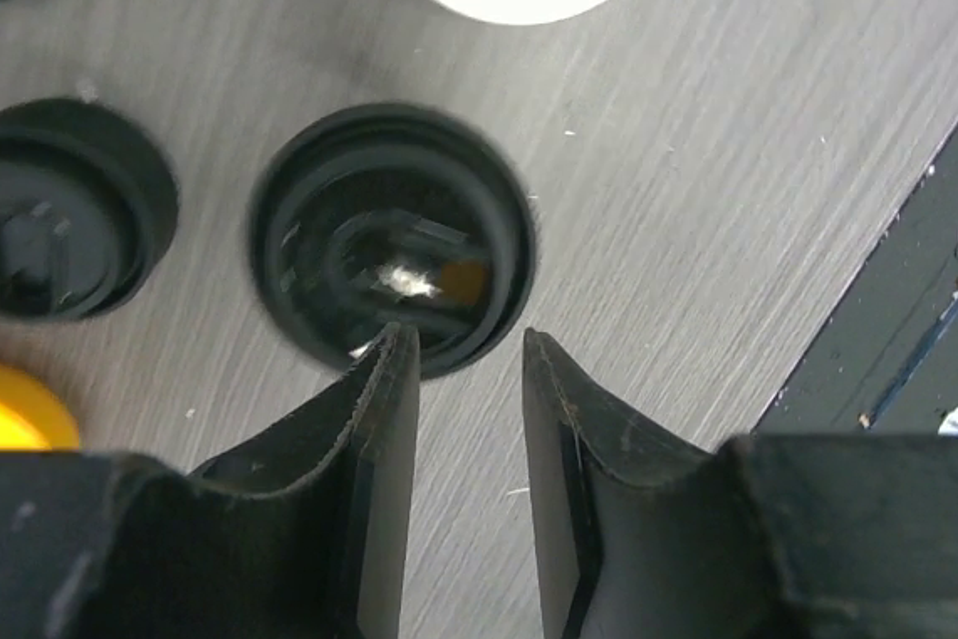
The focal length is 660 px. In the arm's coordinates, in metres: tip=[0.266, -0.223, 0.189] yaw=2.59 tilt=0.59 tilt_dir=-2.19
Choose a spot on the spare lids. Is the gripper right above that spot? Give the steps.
Spare lids: pixel (49, 210)
Where the gripper would land: (462, 275)
Offset right in the image ≈ -0.156 m
Offset up in the image ≈ 0.005 m
Image right, in the arm's axes = (cos(yaw), sin(yaw)) = (cos(2.59), sin(2.59)) = (-0.852, 0.524)
Image up, in the arm's axes = (-sin(yaw), cos(yaw)) = (-0.524, -0.852)
Move = offset right · image right + offset up · image up = -0.156 · (-0.852, 0.524) + 0.005 · (-0.524, -0.852) = (0.130, -0.086) m
Goal = tip + move = (0.266, -0.223) + (0.130, -0.086) = (0.396, -0.309) m
Length of the move = √(0.130² + (-0.086)²) = 0.156 m
Lined up (within 0.02 m)? 0.156 ≥ 0.02, so no
